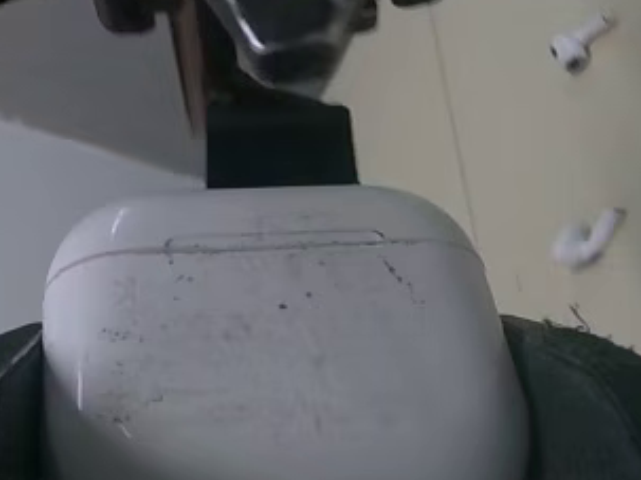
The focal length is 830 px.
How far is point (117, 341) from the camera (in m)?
0.09
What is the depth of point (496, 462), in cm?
8.5
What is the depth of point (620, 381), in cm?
7.6
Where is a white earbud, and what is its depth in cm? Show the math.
Position in the image: (568, 47)
Endpoints: (561, 62), (608, 15)
Size in pixels = sqrt((608 - 561)**2 + (62 - 15)**2) = 66 px
Real size ~ 2.9 cm
Distance = focal length * real size / size in pixels = 830 * 2.9 / 66 = 36.5 cm
